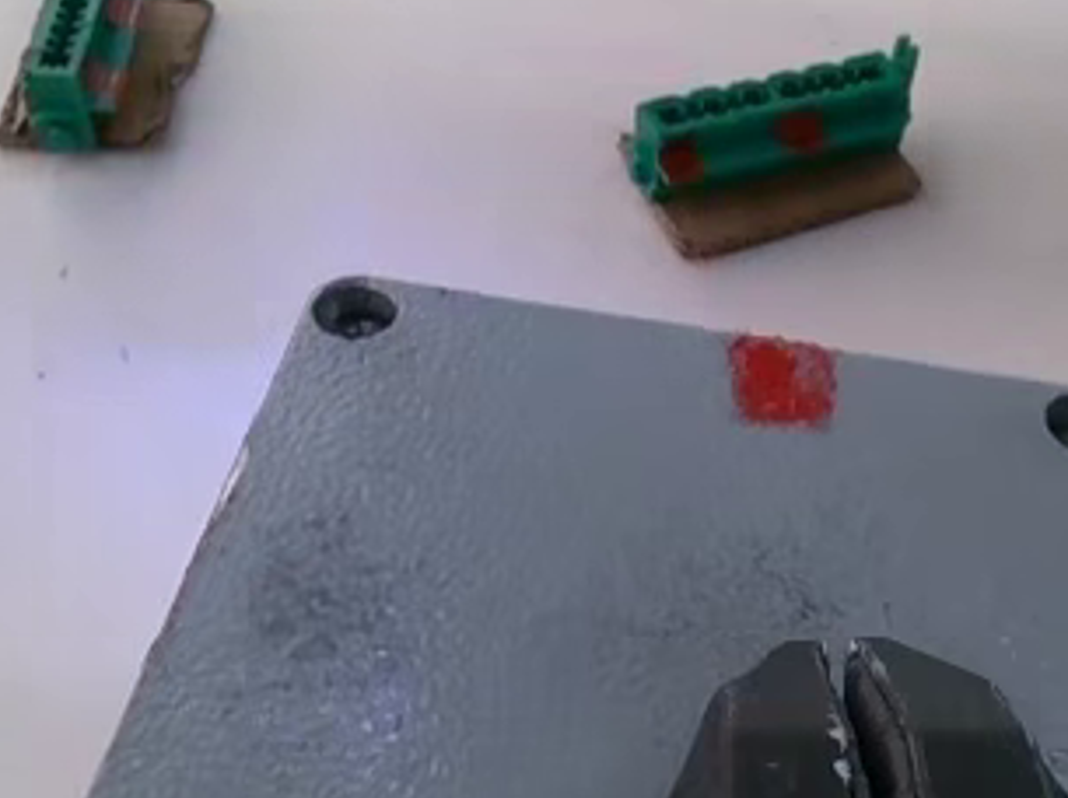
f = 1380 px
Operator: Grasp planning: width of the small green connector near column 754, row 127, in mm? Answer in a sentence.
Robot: Width-wise, the small green connector near column 754, row 127 comes in at 13 mm.
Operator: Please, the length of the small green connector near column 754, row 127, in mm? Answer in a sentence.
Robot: End to end, the small green connector near column 754, row 127 spans about 42 mm.
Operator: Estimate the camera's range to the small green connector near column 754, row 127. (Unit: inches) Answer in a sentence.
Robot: The small green connector near column 754, row 127 has a depth from the camera of 7.4 in.
